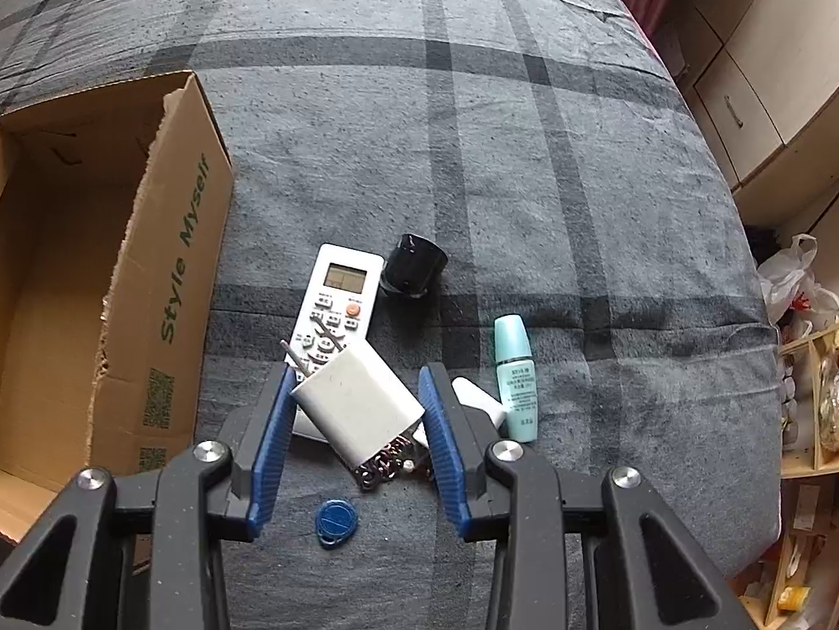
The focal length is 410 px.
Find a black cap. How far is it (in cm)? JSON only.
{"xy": [416, 261], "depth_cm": 26.7}
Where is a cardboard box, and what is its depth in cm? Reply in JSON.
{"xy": [81, 241], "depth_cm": 30.4}
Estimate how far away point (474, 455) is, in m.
0.08
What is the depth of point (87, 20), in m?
0.46
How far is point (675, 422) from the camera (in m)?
0.23
